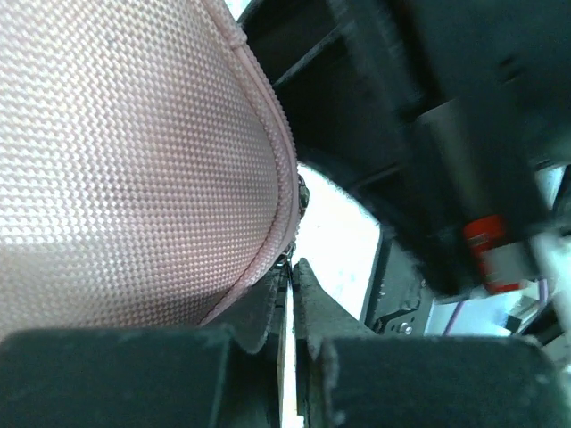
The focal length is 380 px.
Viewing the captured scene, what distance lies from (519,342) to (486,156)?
58 mm

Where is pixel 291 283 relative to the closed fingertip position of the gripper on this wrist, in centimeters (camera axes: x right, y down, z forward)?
(0.0, 0.1, -3.0)

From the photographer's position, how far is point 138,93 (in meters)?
0.09

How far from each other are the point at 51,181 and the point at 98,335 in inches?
2.56

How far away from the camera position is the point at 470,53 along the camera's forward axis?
0.08 meters

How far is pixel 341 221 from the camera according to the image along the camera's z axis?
0.29m

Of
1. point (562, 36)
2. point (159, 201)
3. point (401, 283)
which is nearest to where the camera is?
point (562, 36)

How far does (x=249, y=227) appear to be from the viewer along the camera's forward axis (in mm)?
111

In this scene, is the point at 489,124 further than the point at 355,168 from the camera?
No

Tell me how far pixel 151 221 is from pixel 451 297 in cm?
8.1

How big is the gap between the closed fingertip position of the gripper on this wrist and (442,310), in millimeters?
379

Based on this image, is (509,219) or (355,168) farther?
(355,168)

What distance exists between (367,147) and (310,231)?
16.1 cm

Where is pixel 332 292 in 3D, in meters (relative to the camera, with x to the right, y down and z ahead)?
(0.038, 0.063, 0.306)

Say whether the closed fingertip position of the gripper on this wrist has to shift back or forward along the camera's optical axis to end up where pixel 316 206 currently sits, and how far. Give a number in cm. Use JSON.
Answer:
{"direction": "forward", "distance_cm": 11.7}

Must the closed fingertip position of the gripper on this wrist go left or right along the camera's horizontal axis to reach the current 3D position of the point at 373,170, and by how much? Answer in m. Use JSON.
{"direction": "right", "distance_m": 0.023}

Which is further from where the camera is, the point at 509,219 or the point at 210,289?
the point at 210,289

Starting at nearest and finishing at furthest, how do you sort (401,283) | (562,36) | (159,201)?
(562,36), (159,201), (401,283)

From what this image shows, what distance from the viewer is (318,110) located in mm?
117

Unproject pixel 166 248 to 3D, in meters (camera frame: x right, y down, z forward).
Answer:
(-0.032, 0.009, 0.102)

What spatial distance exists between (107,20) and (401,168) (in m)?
0.07

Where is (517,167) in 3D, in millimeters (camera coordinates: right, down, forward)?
(48, -10, 79)

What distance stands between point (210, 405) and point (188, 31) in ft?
0.28

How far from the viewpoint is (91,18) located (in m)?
0.08

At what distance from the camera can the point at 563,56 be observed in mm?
76

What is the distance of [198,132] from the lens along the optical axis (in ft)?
0.32

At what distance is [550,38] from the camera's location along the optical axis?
7.5cm
